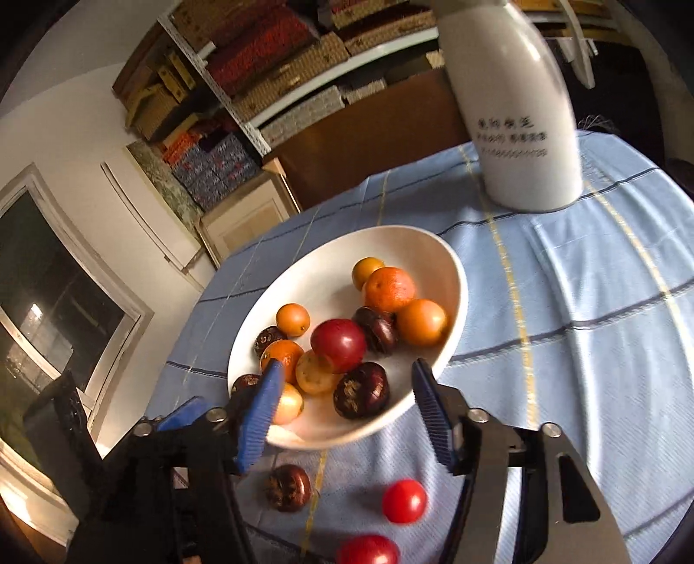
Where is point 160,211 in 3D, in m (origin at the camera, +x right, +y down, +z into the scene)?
(-1.058, -0.471, 1.166)

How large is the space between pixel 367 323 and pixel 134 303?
1408 millimetres

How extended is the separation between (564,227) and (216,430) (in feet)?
1.055

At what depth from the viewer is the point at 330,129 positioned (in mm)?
934

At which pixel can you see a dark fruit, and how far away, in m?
(289, 487), 0.158 m

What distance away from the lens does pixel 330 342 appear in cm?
18.3

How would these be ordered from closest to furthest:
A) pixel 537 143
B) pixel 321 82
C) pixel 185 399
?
pixel 537 143, pixel 185 399, pixel 321 82

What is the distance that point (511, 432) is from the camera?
6.9cm

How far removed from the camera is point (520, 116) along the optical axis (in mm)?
173

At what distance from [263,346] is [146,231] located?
1349 mm

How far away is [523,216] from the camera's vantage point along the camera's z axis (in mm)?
248

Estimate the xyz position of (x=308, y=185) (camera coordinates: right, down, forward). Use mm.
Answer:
(-182, -492, 1116)

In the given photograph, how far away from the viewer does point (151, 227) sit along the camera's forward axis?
1.121 meters

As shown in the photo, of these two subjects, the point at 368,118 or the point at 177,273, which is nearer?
the point at 368,118

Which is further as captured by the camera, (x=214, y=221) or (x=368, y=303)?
(x=214, y=221)

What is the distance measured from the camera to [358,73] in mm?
824

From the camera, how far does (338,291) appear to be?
0.316 m

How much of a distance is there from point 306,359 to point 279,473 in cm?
9.8
